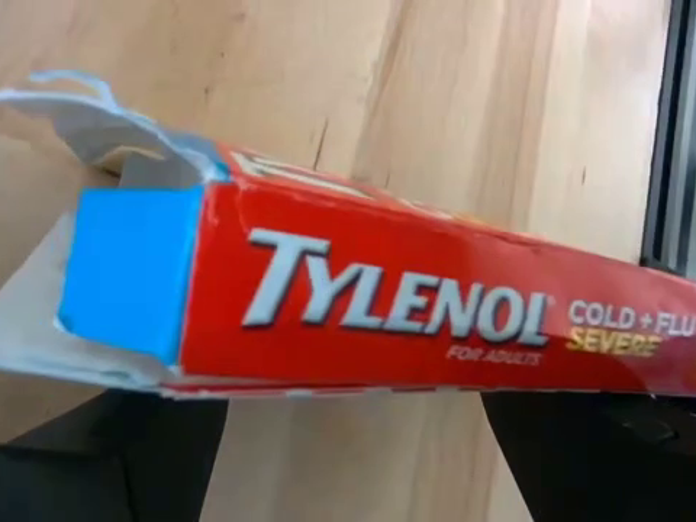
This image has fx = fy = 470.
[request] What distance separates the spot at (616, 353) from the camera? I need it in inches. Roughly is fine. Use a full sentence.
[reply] The estimated depth of the spot at (616, 353) from the camera is 3 inches.
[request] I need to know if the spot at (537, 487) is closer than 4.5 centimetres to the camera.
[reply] no
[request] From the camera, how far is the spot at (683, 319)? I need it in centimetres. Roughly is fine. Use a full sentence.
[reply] The range from the camera to the spot at (683, 319) is 8 centimetres.
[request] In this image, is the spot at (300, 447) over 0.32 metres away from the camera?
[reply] no
